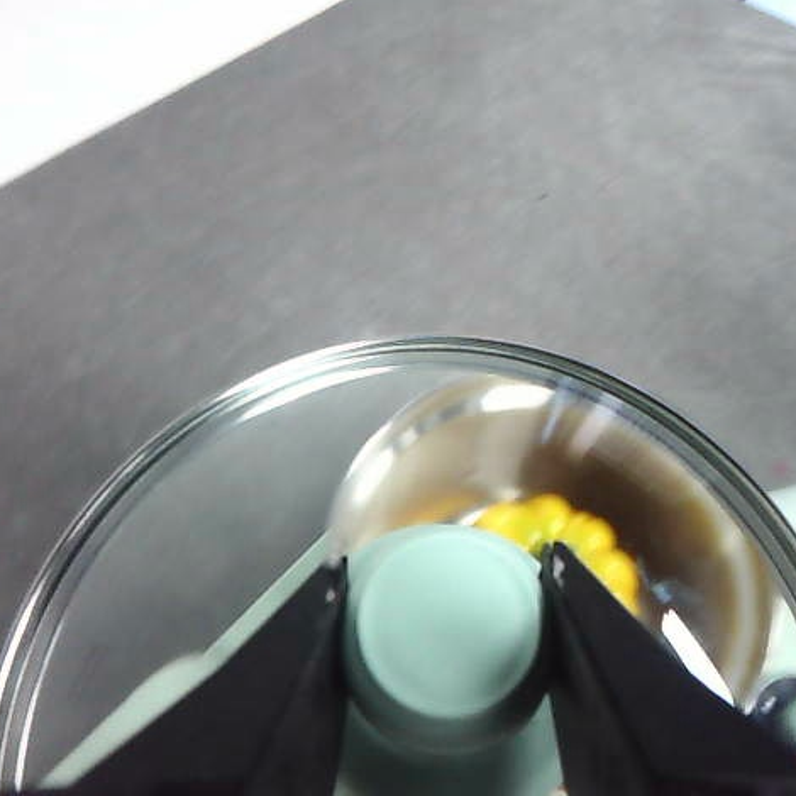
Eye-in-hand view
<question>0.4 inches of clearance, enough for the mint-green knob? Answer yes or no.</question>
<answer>no</answer>
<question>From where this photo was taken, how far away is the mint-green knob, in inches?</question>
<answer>4.1</answer>
